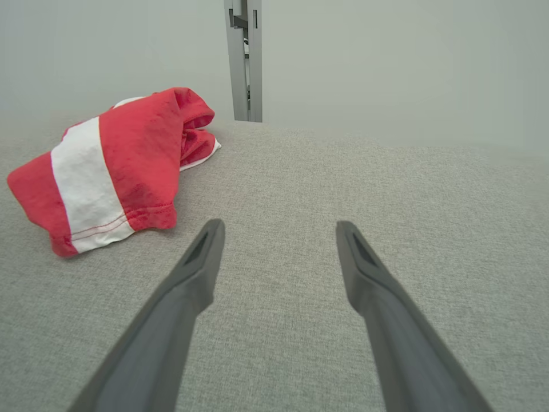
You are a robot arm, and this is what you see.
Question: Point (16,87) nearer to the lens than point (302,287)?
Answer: No.

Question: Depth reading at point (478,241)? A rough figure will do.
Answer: 23 centimeters.

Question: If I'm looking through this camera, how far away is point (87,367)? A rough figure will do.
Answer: 16 centimeters.

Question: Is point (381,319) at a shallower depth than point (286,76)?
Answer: Yes.

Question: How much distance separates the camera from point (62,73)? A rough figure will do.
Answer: 75 centimeters.

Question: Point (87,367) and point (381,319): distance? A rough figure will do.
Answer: 18 centimeters.

